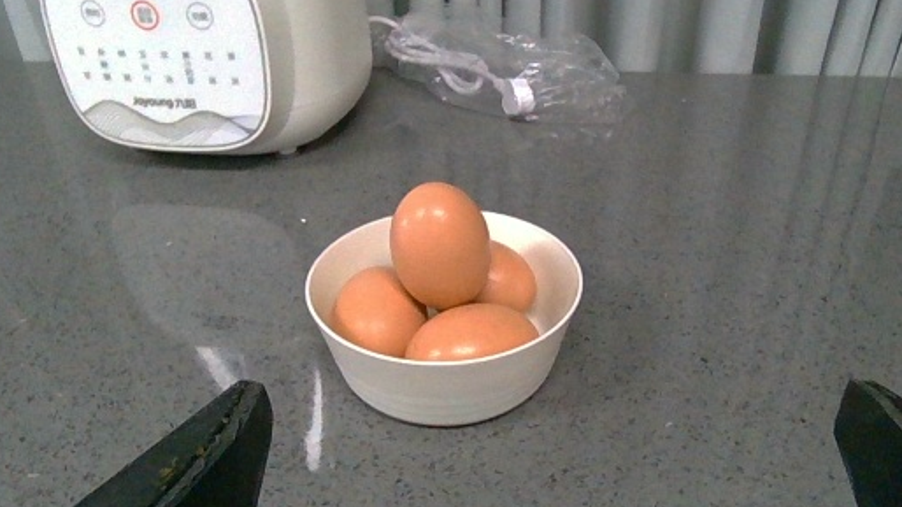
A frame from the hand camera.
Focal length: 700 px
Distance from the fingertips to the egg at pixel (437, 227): 18.7 centimeters.
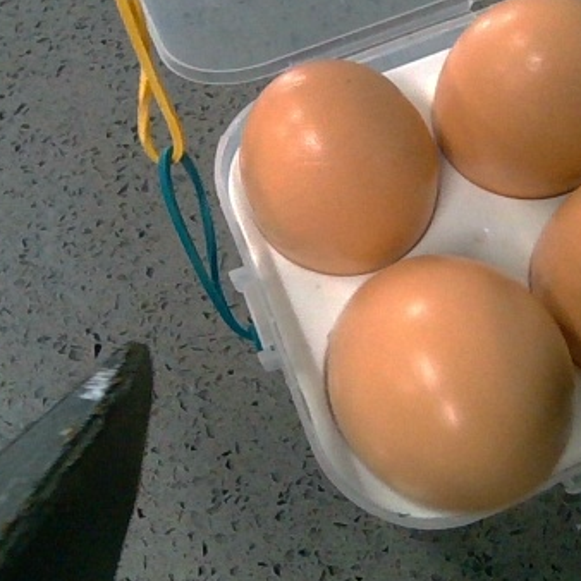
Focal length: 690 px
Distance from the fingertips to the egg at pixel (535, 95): 6.9 centimeters.
